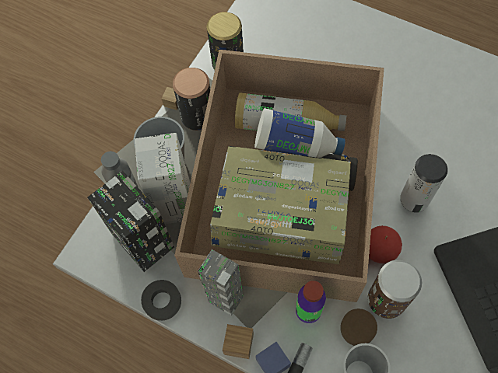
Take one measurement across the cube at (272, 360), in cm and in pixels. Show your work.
True size: about 4.3 cm
Edges: (261, 368), (284, 353)
Size in the image = sqrt((284 - 261)^2 + (368 - 353)^2) = 27 px
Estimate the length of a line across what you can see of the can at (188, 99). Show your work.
True size: about 5.7 cm
Edges: (177, 101), (208, 96)
Size in the image = sqrt((208 - 177)^2 + (101 - 96)^2) = 31 px
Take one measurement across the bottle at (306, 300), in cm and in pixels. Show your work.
True size: about 4.2 cm
Edges: (297, 297), (323, 306)
Size in the image = sqrt((323 - 297)^2 + (306 - 297)^2) = 28 px
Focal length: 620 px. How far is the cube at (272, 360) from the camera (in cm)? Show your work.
Depth = focal length * true size / size in the image = 620 * 4.3 / 27 = 98.7 cm
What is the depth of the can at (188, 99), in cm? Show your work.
Depth = focal length * true size / size in the image = 620 * 5.7 / 31 = 114.0 cm
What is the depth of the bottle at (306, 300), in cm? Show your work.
Depth = focal length * true size / size in the image = 620 * 4.2 / 28 = 93.0 cm
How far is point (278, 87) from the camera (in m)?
1.202
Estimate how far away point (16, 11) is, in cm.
212.0
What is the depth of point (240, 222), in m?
0.960
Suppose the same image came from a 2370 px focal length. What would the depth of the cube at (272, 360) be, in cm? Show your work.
Depth = focal length * true size / size in the image = 2370 * 4.3 / 27 = 377.4 cm
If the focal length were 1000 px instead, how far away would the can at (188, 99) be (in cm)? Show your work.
Depth = focal length * true size / size in the image = 1000 * 5.7 / 31 = 183.9 cm
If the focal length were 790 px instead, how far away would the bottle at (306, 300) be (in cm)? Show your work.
Depth = focal length * true size / size in the image = 790 * 4.2 / 28 = 118.5 cm
